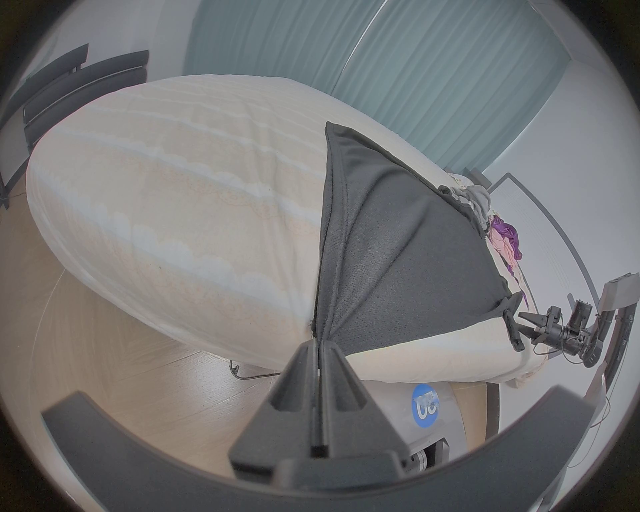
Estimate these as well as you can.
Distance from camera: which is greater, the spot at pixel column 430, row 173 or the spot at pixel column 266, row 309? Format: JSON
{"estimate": "spot at pixel column 430, row 173"}
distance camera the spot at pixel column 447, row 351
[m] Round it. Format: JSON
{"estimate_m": 0.14}
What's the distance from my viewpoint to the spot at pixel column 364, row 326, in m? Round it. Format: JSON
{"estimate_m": 0.12}
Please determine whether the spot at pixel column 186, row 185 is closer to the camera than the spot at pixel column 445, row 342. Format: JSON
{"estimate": true}
